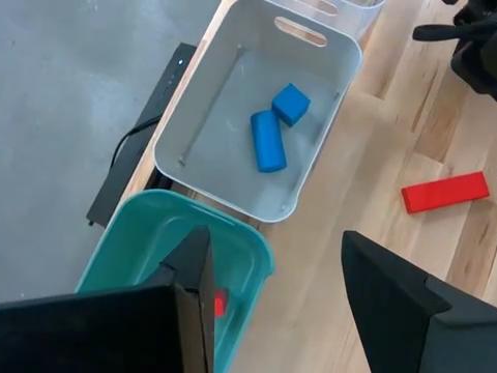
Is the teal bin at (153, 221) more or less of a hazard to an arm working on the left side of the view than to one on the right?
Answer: More
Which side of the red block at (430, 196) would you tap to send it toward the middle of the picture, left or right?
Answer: Right
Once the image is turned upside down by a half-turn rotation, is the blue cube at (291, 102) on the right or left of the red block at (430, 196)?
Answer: Right
